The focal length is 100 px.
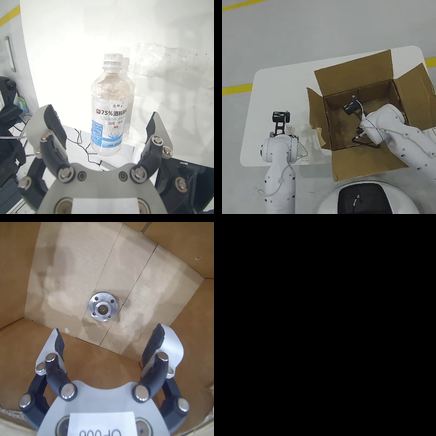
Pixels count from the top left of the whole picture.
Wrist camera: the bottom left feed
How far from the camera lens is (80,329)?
20.7 centimetres

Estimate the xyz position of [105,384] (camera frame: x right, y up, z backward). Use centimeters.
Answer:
(-0.3, -9.1, -16.0)

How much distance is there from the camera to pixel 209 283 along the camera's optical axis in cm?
15.0

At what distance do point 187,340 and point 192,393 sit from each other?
7.9cm

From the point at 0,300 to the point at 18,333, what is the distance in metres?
0.057

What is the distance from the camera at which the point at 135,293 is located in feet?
0.575

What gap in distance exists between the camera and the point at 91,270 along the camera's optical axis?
158 mm

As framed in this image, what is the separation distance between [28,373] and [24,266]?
15.8cm

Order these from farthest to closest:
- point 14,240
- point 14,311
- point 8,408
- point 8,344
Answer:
point 14,311 → point 8,344 → point 14,240 → point 8,408

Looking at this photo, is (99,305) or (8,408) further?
(99,305)

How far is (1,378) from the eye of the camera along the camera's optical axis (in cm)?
9.9

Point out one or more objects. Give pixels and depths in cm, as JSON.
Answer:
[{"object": "box", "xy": [11, 272], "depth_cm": 12.3}, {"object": "metal flange", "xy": [103, 309], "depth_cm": 17.8}]

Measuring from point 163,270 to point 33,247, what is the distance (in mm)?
214

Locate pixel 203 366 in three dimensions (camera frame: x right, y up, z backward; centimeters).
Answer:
(13.0, -5.1, -12.2)

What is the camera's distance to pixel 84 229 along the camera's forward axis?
0.132 m

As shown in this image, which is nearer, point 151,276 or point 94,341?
point 151,276

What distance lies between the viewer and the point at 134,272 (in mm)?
159

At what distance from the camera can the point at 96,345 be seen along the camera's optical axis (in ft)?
0.745
